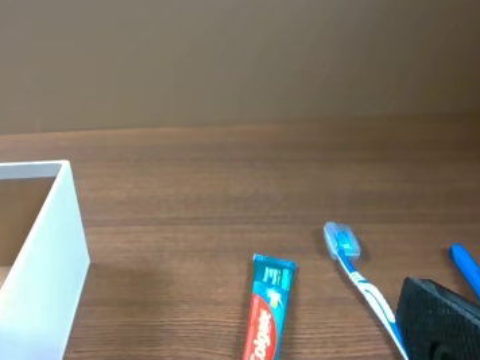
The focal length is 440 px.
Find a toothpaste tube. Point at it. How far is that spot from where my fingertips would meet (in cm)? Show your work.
Where the fingertips would meet: pixel (198, 296), depth ≈ 9.5 cm
Toothpaste tube: pixel (274, 270), depth ≈ 34.7 cm
Ahead = object depth − fingertip depth = 34.7 − 9.5 = 25.2 cm
Right of the fingertips ≈ 6.0 cm
Down from the fingertips ≈ 7.2 cm
Distance = √(ahead² + right² + down²) = √(25.2² + 6.0² + 7.2²) = 26.9 cm
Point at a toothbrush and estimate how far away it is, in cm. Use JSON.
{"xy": [343, 244], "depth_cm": 37.2}
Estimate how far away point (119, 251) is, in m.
0.392
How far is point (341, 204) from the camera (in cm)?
44.2
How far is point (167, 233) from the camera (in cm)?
41.1
